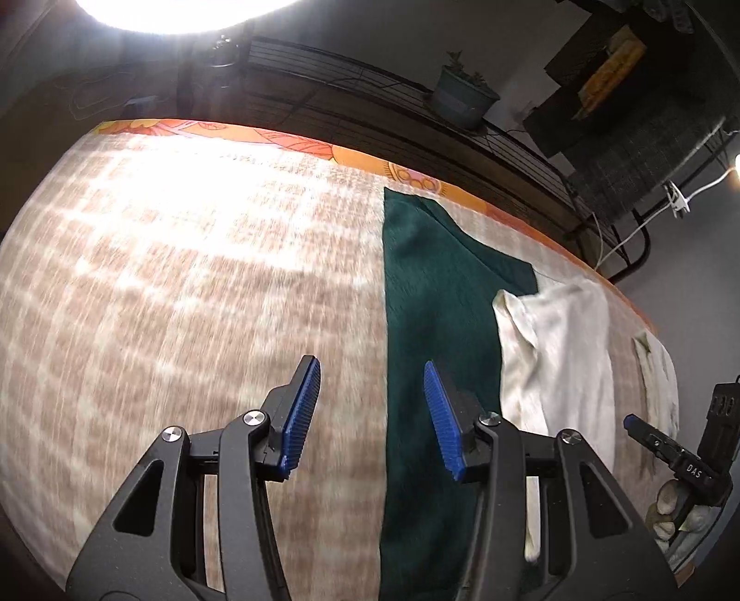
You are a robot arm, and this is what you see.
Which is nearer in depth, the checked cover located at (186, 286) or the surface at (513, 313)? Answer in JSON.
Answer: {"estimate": "checked cover located at (186, 286)"}
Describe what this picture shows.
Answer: An open black gripper with blue finger pads hangs over a beige checked cloth on which dark green and white pieces of fabric are laid, with another gripper at the right edge and a potted plant in the dim background.
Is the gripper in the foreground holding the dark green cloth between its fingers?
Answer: No, its fingers are open.
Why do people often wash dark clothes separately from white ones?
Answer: Dye from dark clothes can run in the wash and stain the white ones.
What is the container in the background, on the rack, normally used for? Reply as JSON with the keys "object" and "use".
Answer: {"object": "plant pot", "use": "holding soil and a growing plant"}
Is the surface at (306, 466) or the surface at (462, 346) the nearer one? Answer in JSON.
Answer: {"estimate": "surface at (306, 466)"}
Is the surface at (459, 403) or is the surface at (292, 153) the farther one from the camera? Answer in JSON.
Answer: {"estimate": "surface at (292, 153)"}
